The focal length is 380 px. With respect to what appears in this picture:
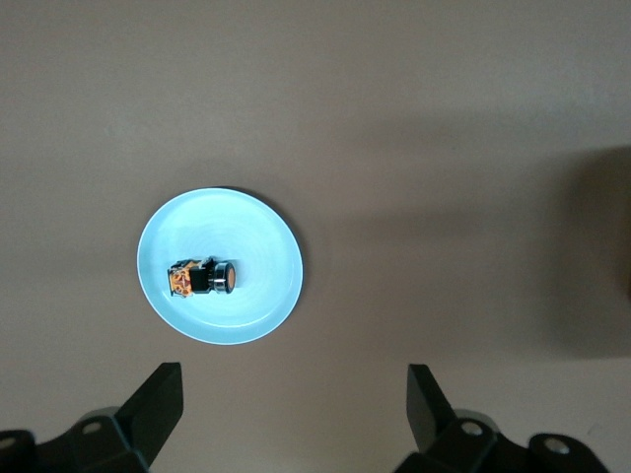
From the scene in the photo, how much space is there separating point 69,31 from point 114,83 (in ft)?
0.201

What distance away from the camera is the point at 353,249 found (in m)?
0.434

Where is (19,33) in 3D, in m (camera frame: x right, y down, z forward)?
(-0.297, -0.205, 0.378)

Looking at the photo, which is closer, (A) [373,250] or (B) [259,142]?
(B) [259,142]

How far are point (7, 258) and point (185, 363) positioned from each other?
0.242m

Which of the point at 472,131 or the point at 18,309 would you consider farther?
the point at 18,309

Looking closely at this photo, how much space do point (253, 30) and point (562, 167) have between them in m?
0.349

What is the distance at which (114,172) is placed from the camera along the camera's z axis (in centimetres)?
41.5

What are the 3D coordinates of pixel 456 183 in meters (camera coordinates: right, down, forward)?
(0.149, -0.061, 0.411)

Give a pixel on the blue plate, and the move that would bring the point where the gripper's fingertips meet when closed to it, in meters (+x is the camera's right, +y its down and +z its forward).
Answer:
[258, 313], offset (-0.060, 0.024, 0.287)

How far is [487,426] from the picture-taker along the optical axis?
105mm

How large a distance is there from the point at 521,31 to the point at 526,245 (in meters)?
0.222

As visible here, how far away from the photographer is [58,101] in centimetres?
39.5

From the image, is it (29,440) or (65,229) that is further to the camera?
(65,229)

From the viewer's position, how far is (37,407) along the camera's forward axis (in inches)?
19.83

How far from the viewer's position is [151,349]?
18.75 inches

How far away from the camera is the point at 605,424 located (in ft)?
1.623

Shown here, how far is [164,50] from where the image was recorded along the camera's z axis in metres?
0.379
